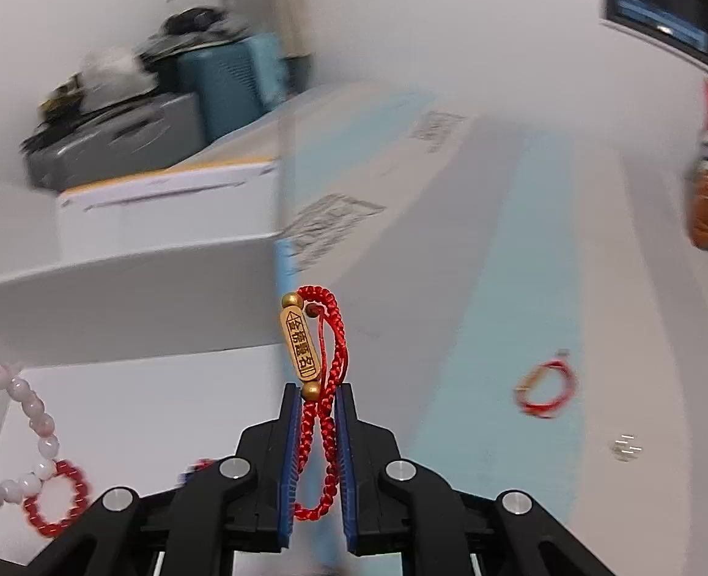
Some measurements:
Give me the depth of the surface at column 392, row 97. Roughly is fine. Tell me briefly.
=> The surface at column 392, row 97 appears at a camera distance of 106 centimeters.
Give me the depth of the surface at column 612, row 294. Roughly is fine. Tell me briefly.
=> The surface at column 612, row 294 appears at a camera distance of 45 centimeters.
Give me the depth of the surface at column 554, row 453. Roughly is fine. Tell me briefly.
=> The surface at column 554, row 453 appears at a camera distance of 27 centimeters.
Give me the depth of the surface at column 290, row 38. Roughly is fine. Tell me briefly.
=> The surface at column 290, row 38 appears at a camera distance of 102 centimeters.
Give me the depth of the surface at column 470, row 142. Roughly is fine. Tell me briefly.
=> The surface at column 470, row 142 appears at a camera distance of 86 centimeters.
